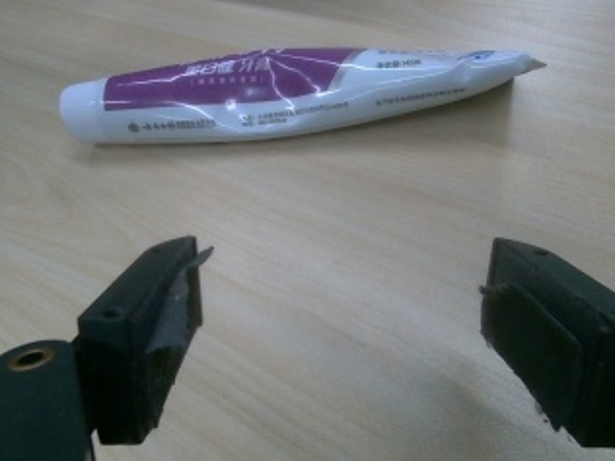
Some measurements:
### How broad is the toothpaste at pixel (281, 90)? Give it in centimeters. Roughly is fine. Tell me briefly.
3cm wide.

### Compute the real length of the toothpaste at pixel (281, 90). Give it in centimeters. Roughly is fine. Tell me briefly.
Probably 20cm.

